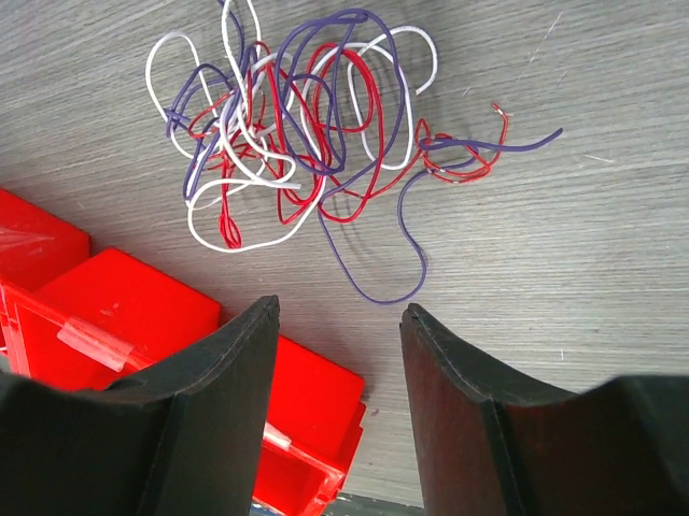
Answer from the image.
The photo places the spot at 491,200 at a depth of 21.2 centimetres.
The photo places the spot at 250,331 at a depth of 10.9 centimetres.
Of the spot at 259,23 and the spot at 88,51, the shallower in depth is the spot at 259,23.
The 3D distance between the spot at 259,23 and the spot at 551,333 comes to 22.7 centimetres.
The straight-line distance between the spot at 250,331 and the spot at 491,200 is 15.0 centimetres.
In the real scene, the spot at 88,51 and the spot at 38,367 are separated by 22.8 centimetres, point to point.
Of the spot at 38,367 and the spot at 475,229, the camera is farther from the spot at 38,367.
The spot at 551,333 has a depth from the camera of 23.7 centimetres.
